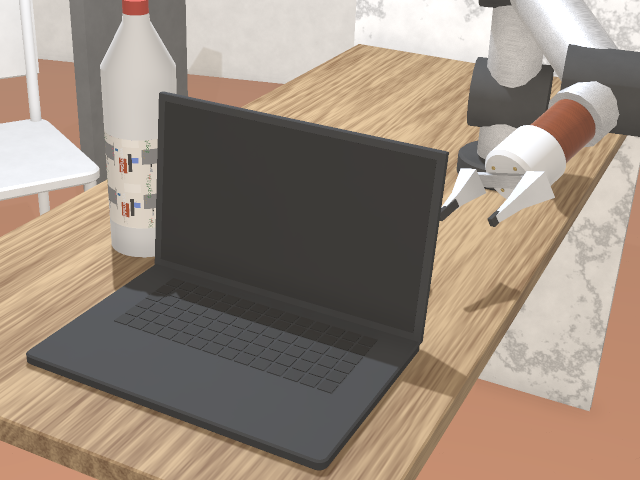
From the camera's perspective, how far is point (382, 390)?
37.31 inches

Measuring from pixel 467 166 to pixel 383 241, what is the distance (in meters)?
0.473

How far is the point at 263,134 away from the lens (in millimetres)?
1038

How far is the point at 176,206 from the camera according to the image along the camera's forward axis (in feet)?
3.676

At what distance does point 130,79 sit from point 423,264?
0.398 metres

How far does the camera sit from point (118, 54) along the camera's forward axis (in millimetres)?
1100

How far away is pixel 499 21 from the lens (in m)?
1.339

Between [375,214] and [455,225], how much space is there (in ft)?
1.110

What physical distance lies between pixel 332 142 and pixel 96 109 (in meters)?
1.793

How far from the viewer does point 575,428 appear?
86.05 inches

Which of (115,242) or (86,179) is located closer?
(115,242)

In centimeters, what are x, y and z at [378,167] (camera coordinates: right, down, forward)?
(6.0, -7.4, 98.7)

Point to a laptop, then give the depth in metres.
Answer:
(268, 281), 1.092 metres

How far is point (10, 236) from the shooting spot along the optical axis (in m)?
1.236

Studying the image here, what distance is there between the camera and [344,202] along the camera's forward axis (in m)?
1.018

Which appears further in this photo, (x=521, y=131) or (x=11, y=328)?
(x=521, y=131)

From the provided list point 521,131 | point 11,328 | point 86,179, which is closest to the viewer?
point 11,328

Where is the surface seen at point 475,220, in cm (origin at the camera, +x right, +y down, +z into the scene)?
(21.6, -2.7, 133.5)
